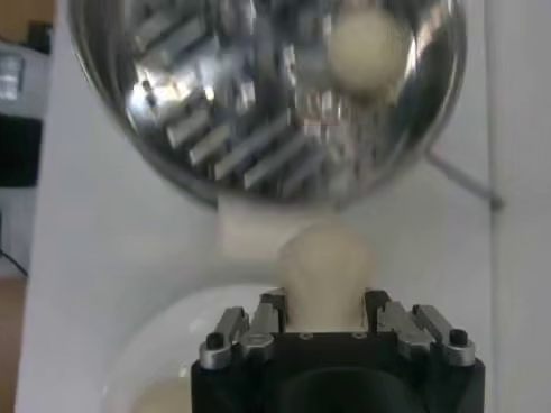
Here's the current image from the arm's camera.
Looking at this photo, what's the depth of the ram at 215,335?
The camera can't see the ram from here.
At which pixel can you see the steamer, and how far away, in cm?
238,134, 33.1 cm
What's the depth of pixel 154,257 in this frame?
It's 45.3 cm away.
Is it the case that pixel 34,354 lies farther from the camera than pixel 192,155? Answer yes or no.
yes
